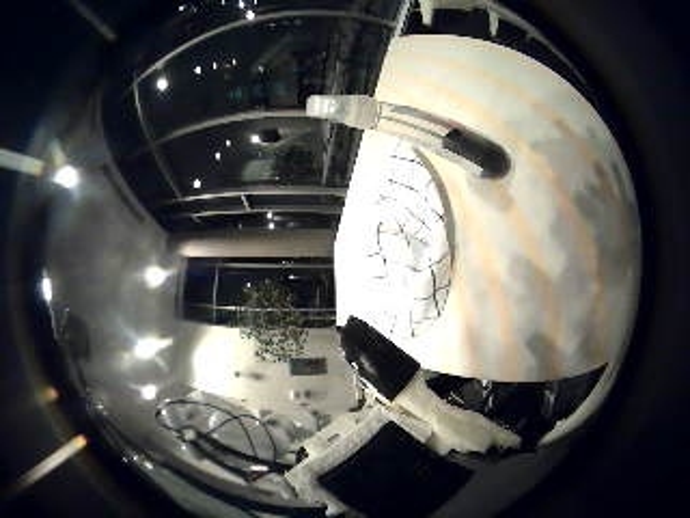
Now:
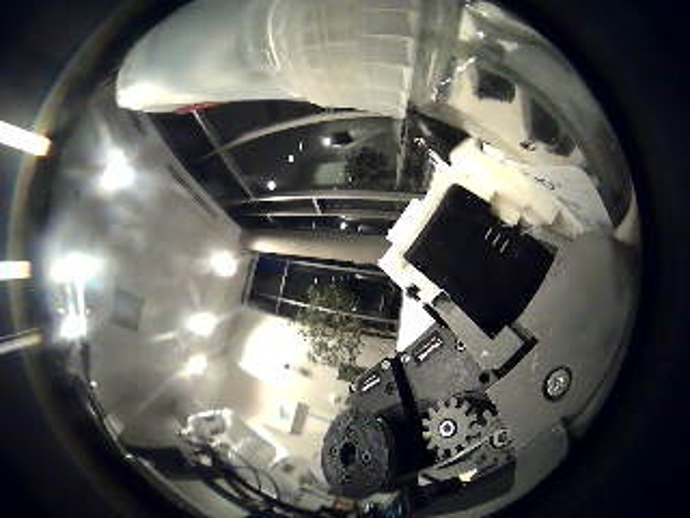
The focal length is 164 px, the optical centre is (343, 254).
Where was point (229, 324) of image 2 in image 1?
[170, 340]
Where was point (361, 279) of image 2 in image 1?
[292, 279]
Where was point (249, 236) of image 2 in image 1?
[175, 240]
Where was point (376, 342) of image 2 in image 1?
[319, 331]
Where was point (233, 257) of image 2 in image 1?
[163, 266]
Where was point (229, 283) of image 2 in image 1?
[161, 296]
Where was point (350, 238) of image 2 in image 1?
[279, 234]
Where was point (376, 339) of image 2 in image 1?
[319, 330]
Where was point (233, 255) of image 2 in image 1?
[162, 263]
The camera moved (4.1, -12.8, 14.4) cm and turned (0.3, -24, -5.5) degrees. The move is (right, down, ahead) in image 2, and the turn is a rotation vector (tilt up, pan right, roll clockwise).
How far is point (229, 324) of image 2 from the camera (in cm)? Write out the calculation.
Match in image 1: (170, 340)
Lens distortion: too large to triangulate
Estimated depth ~ 341.5 cm
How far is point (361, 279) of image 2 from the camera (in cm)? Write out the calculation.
Match in image 1: (292, 279)
Lens distortion: small
Without the rotation = (292, 279) rotated by (-0.3, 24, 5.5) degrees = (360, 277)
Shift in y = 277 - 279 = -2 px, too small to triangulate
Estimated depth ~ 406.1 cm
